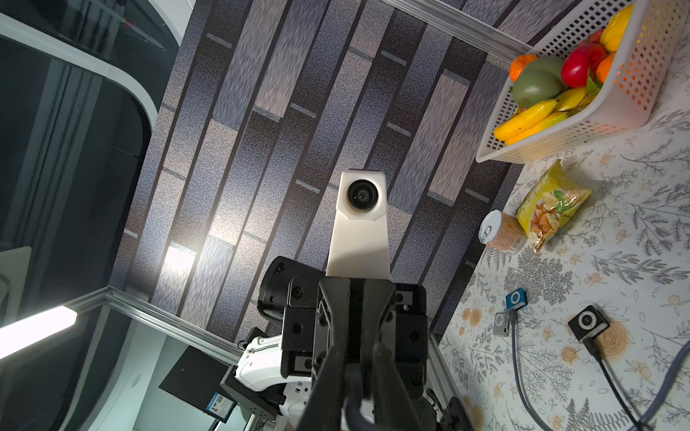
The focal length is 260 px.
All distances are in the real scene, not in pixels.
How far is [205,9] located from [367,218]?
817mm

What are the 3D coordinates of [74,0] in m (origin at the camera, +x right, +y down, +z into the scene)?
(-1.607, -1.191, 1.579)

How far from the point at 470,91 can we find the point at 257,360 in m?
0.750

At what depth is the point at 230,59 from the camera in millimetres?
696

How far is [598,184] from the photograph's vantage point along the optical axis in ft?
1.335

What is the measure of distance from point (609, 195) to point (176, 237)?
96.7 centimetres

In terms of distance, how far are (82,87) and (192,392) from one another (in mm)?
2117

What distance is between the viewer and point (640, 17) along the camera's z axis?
32.3 cm

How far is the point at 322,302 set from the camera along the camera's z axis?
0.569ft

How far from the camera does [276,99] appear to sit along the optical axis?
0.701m

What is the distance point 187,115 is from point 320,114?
36.2 centimetres

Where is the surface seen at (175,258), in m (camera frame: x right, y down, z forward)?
(-0.487, 0.116, 0.763)

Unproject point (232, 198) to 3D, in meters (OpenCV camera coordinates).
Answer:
(-0.314, -0.045, 0.734)

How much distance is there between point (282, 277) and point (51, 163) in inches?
99.87

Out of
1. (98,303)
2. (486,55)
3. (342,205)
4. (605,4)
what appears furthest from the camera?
(98,303)

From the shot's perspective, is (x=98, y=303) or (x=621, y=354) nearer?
(x=621, y=354)

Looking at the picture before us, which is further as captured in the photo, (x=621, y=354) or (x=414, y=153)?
(x=414, y=153)

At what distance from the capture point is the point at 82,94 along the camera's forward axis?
6.037 ft

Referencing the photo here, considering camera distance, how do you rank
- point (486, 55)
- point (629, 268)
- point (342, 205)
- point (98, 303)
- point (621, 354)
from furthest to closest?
point (98, 303), point (486, 55), point (629, 268), point (621, 354), point (342, 205)

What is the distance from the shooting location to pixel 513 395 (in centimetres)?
41.7

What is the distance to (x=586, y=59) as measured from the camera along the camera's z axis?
1.387ft

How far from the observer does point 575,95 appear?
449 millimetres

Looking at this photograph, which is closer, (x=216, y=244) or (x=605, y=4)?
(x=605, y=4)
